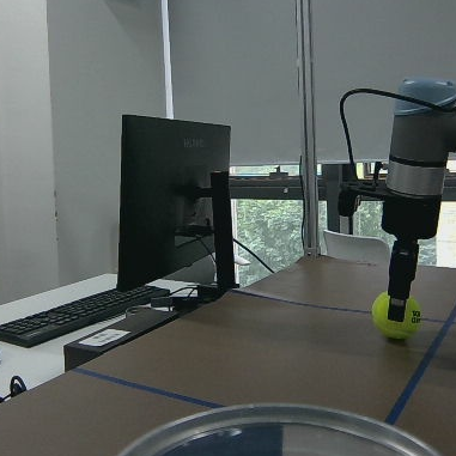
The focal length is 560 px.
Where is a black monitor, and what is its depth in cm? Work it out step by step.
Pixel: (175, 160)
Endpoints: (176, 271), (180, 121)
Span in pixels = sqrt((180 - 176)**2 + (271 - 121)**2) = 150 px
True span ~ 31.3 cm
Depth = focal length * true span / span in pixels = 560 * 31.3 / 150 = 116.9 cm
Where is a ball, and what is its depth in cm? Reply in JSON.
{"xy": [395, 330], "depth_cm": 77.7}
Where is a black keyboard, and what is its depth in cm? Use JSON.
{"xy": [31, 330], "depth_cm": 115.2}
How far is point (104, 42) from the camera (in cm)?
252.8
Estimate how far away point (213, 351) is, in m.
0.768
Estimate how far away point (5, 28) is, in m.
2.317
